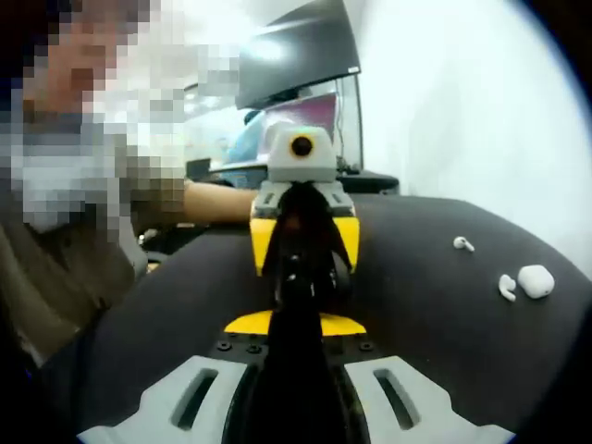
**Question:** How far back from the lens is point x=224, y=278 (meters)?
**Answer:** 0.174m.

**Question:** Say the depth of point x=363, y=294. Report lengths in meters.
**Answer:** 0.144m.

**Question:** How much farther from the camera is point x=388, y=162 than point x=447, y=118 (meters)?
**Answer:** 0.801m.

